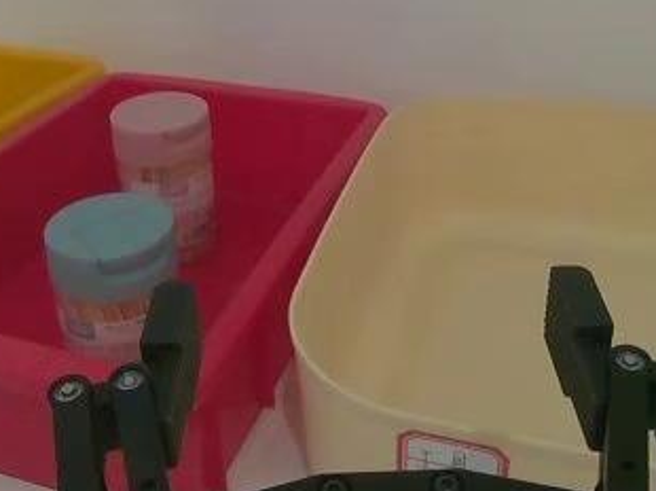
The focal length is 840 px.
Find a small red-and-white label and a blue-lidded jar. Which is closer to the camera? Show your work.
Small red-and-white label: at (417, 449), depth ≈ 23.4 cm
Blue-lidded jar: at (113, 240), depth ≈ 31.2 cm
Depths: 23.4 < 31.2
Closer: small red-and-white label
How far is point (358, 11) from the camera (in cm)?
51.4
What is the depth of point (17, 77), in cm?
54.0
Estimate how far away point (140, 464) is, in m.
0.13
